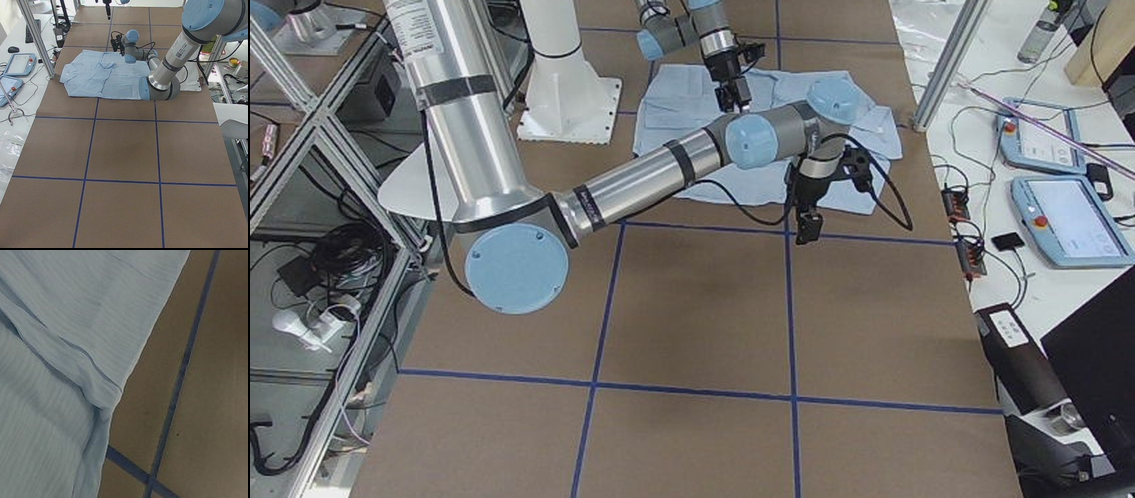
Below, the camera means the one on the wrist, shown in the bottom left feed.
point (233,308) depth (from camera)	22 inches
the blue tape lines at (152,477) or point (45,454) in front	point (45,454)
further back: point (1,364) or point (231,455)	point (231,455)
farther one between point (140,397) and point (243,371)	point (243,371)
